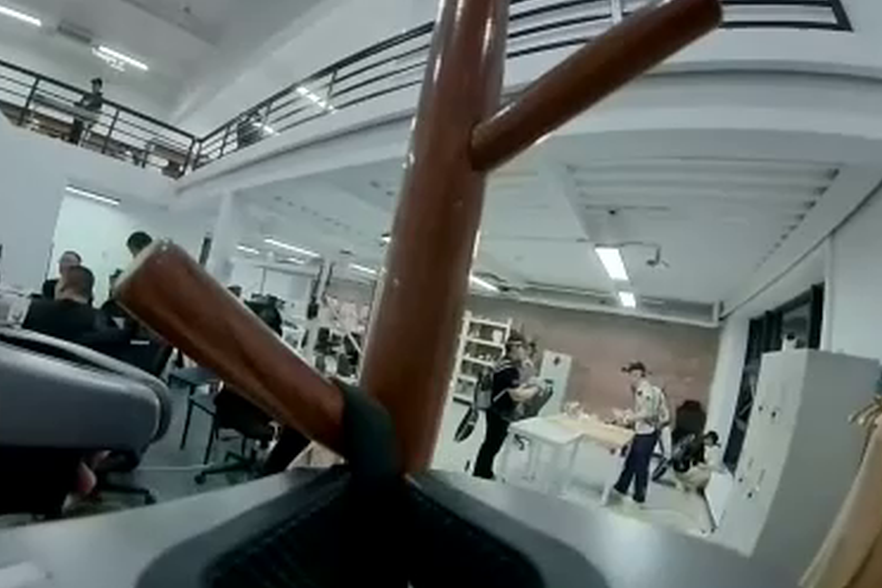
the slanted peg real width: 2 cm.
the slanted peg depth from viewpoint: 9 cm.
